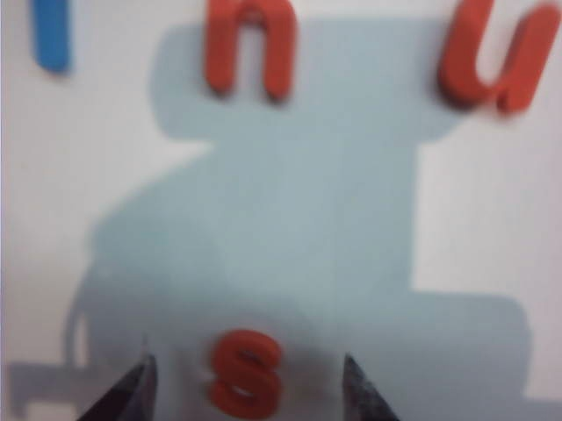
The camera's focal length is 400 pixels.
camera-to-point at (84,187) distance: 0.109 m
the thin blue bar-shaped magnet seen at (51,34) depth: 0.101 m
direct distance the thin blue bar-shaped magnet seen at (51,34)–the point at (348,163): 0.082 m
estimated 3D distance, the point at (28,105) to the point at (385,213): 0.099 m
